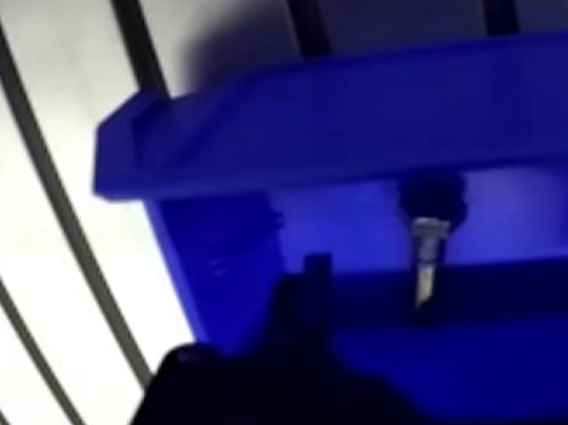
the blue bin at (478, 111) camera depth: 12 centimetres.
lens-to-surface at (84, 94) distance: 20 centimetres.
the surface at (66, 396) depth estimate: 28 centimetres.
range to the surface at (58, 221): 23 centimetres.
